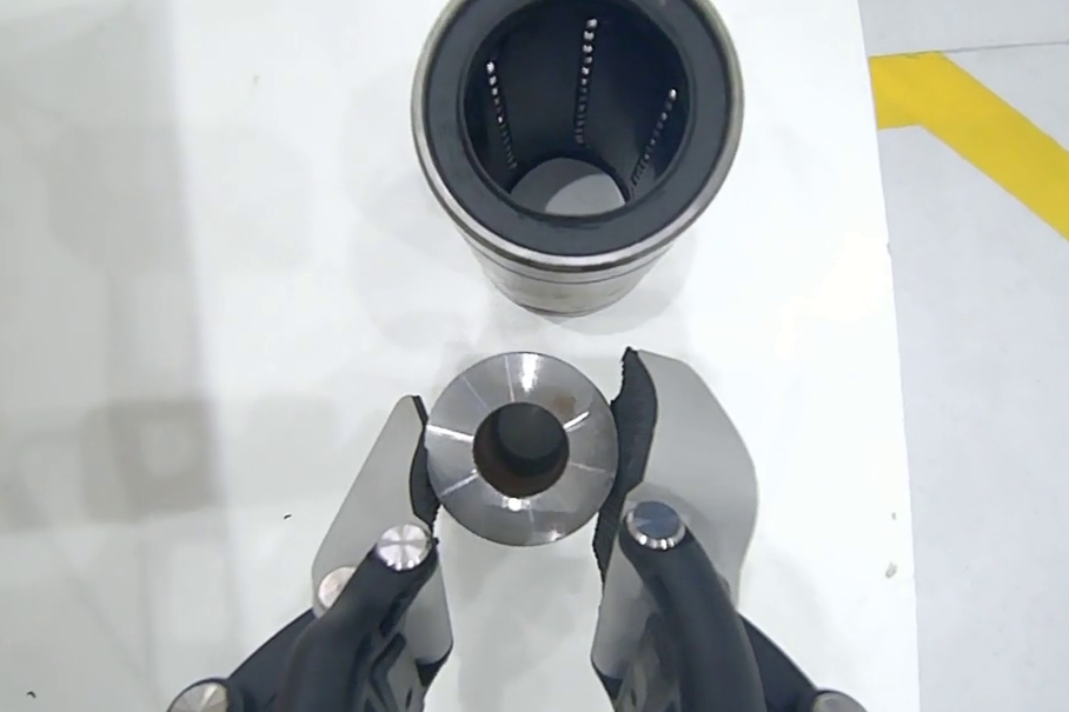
Question: Hey, how wide's the small steel bushing?
Answer: About 3.5 cm

Question: Depth estimate for the small steel bushing, please.
Answer: About 10.3 cm

Question: Taking depth into account, what's the distance between the small steel bushing @ column 523, row 448 and the larger linear bearing @ column 573, row 263?
Answer: About 3.5 cm

